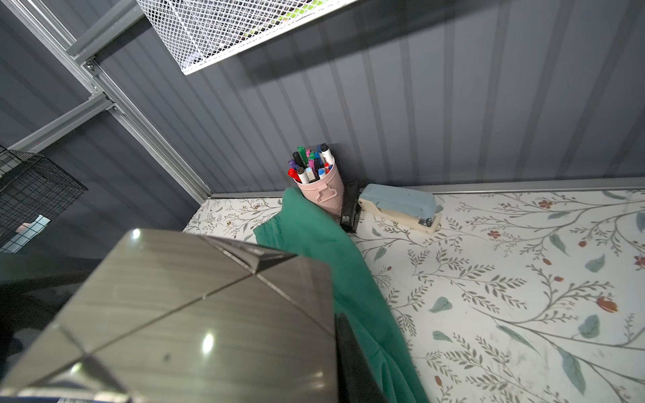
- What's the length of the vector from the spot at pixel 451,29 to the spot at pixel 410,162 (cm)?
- The distance is about 21.9 cm.
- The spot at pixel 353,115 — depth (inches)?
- It's roughly 17.3 in from the lens.
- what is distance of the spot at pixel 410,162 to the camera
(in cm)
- It's about 47.0 cm away.
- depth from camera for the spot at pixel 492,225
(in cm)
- Approximately 37.2 cm.
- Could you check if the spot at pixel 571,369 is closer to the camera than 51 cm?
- Yep.
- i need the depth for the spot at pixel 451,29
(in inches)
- That's 12.0 in.
